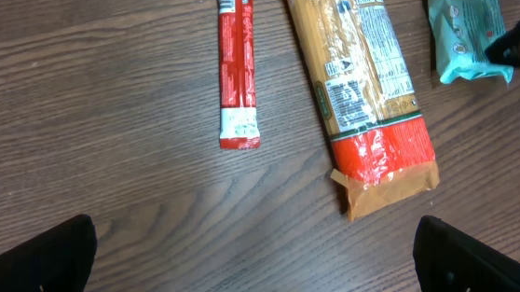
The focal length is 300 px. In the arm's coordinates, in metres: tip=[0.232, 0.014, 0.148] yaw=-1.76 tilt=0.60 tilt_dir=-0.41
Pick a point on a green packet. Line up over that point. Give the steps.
Green packet: at (464, 8)
Going straight down, the gripper lands at: (221, 189)
Gap right in the image ≈ 0.216 m
Gap up in the image ≈ 0.162 m
Image right, in the arm's axes = (cos(yaw), sin(yaw)) = (cos(-1.76), sin(-1.76)) = (-0.188, -0.982)
Image up, in the arm's axes = (-sin(yaw), cos(yaw)) = (0.982, -0.188)
Move = gap right × image right + gap up × image up = 0.216 × (-0.188, -0.982) + 0.162 × (0.982, -0.188) = (0.118, -0.243) m
Target = tip + move = (0.232, 0.014) + (0.118, -0.243) = (0.350, -0.229) m
Distance to move = √(0.118² + (-0.243)²) = 0.270 m
Lined up already (within 0.02 m)? 0.270 ≥ 0.02, so no
